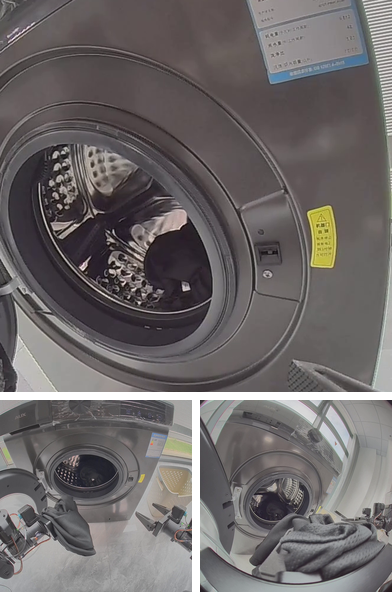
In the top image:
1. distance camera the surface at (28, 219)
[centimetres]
Close to 39.6 centimetres.
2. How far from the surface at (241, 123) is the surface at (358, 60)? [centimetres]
That's roughly 8.9 centimetres.
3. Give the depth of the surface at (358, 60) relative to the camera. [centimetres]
The camera is 18.1 centimetres from the surface at (358, 60).
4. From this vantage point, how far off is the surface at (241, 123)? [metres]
About 0.222 metres.
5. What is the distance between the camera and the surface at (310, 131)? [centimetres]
Approximately 20.9 centimetres.
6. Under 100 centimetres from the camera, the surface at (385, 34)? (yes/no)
yes
